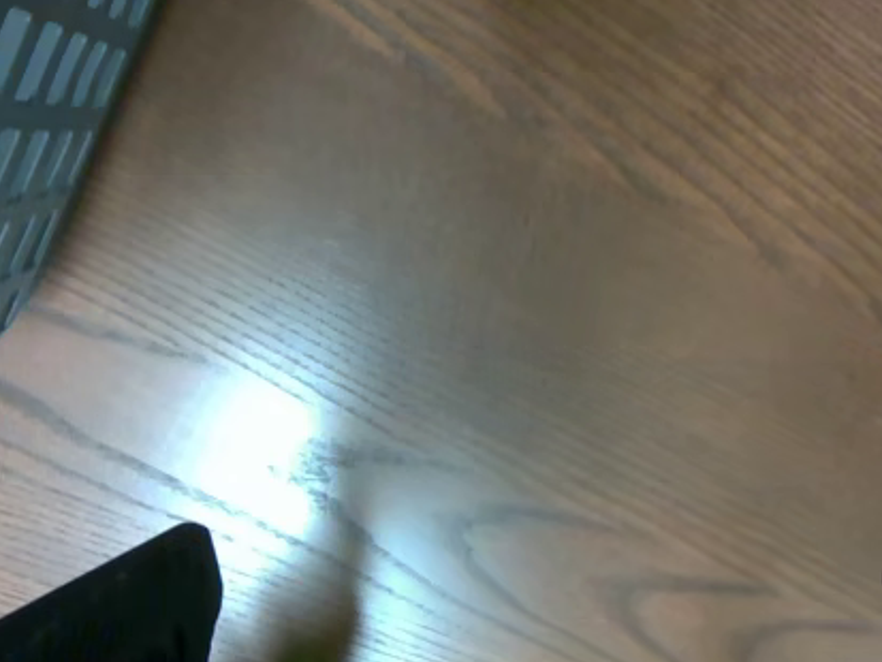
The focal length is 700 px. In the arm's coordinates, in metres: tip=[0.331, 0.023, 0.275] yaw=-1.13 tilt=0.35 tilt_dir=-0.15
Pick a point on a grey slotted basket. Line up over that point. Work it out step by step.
Grey slotted basket: pixel (3, 18)
Going straight down, the gripper lands at: (439, 295)
Gap right in the picture ≈ -0.126 m
Gap up in the picture ≈ 0.099 m
Picture right, in the arm's axes = (cos(yaw), sin(yaw)) = (cos(-1.13), sin(-1.13)) = (0.427, -0.904)
Picture up, in the arm's axes = (-sin(yaw), cos(yaw)) = (0.904, 0.427)
Move = gap right × picture right + gap up × picture up = -0.126 × (0.427, -0.904) + 0.099 × (0.904, 0.427) = (0.036, 0.156) m
Goal = tip + move = (0.331, 0.023) + (0.036, 0.156) = (0.367, 0.179) m
Length of the move = √(0.036² + 0.156²) = 0.160 m
Lined up already (within 0.02 m)? 0.160 ≥ 0.02, so no
